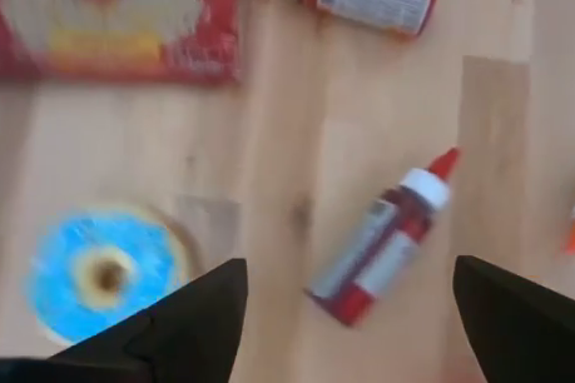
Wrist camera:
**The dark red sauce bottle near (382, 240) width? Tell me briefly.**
The true width of the dark red sauce bottle near (382, 240) is 3.4 cm.

